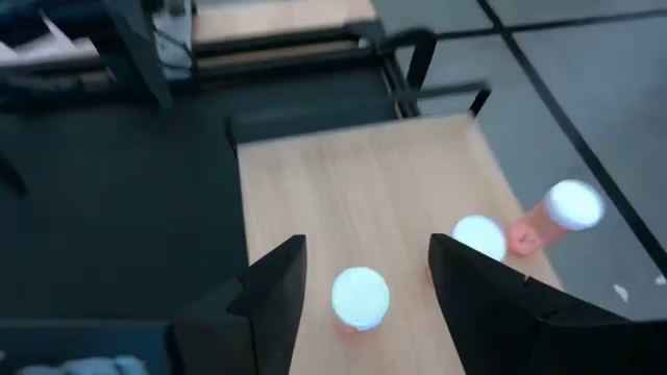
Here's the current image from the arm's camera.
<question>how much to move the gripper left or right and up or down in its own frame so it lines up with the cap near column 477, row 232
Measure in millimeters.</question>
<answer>right: 62 millimeters / down: 24 millimeters</answer>
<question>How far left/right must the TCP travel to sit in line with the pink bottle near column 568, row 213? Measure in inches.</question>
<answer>right: 4.5 inches</answer>
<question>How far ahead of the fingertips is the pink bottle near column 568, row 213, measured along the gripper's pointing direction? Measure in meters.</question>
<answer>approx. 0.068 meters</answer>
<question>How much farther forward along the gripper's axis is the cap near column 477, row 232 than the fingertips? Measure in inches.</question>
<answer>approx. 2.2 inches</answer>
